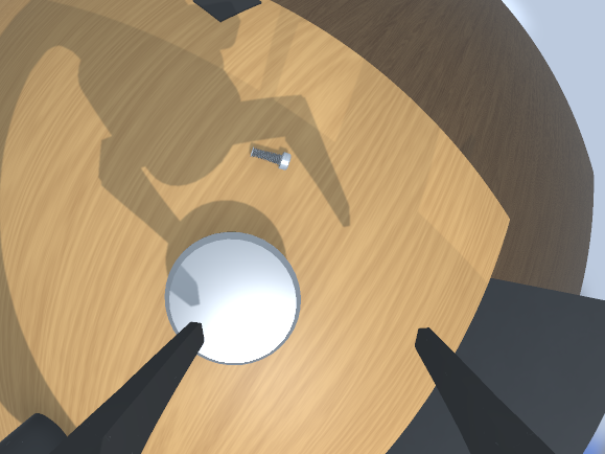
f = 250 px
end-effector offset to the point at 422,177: right: 10 cm, up: 9 cm and forward: 12 cm
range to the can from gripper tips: 5 cm
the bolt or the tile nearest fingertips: the bolt
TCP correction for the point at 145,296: left: 12 cm and up: 0 cm
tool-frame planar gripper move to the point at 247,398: left: 5 cm and down: 9 cm
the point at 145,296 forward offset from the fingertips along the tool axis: 4 cm
